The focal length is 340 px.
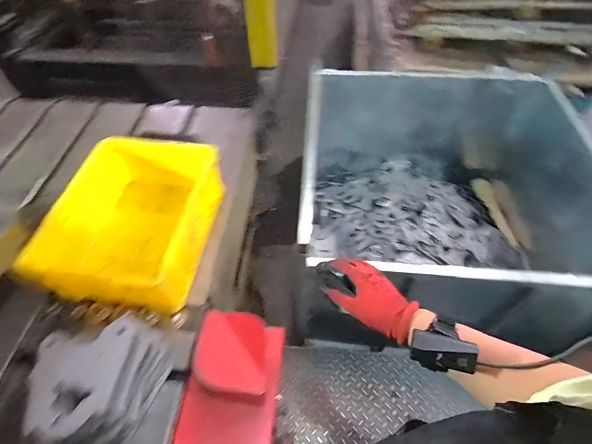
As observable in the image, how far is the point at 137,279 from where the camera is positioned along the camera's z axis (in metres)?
0.570

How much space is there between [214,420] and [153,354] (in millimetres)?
151

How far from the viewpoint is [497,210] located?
8.308 feet

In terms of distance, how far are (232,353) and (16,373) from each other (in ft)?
1.270

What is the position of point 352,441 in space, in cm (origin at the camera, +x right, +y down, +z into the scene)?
(21.3, 83.8, 131.3)

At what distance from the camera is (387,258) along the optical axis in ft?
5.585

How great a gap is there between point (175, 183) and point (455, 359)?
710mm

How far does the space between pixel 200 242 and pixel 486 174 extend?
2.316m

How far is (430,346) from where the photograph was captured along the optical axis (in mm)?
406

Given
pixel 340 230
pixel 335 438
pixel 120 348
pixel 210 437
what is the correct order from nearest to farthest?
pixel 120 348 < pixel 210 437 < pixel 335 438 < pixel 340 230

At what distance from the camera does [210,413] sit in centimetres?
57.4

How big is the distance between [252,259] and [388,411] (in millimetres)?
952

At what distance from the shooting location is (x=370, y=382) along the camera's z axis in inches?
55.87

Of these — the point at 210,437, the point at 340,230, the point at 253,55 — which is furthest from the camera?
the point at 340,230

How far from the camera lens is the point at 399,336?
470 millimetres

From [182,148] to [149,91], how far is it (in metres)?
1.501

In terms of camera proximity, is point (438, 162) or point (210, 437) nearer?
point (210, 437)

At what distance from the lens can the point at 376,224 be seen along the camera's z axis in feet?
6.079

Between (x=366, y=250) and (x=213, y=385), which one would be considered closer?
(x=213, y=385)

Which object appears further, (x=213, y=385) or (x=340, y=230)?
(x=340, y=230)

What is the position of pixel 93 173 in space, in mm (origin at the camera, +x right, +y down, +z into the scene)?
(-459, -110, 761)

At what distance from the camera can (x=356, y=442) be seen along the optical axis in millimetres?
1315

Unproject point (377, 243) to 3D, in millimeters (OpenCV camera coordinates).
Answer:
(417, 111, 1777)
